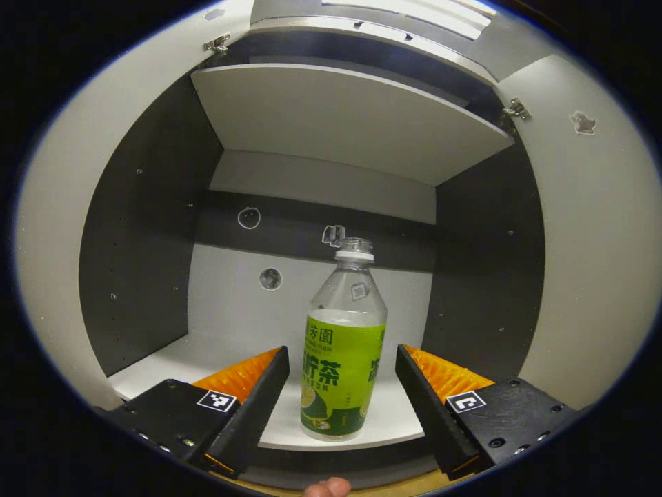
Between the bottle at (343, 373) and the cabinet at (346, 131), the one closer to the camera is the bottle.
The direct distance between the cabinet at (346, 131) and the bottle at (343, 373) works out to 0.355m.
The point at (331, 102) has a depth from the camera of 0.239m.
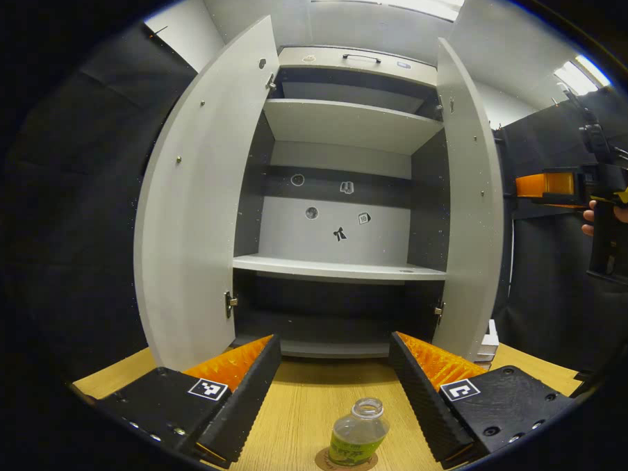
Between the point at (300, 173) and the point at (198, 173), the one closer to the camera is the point at (198, 173).
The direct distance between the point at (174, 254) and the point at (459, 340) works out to 0.481m.
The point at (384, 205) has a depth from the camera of 0.686m.
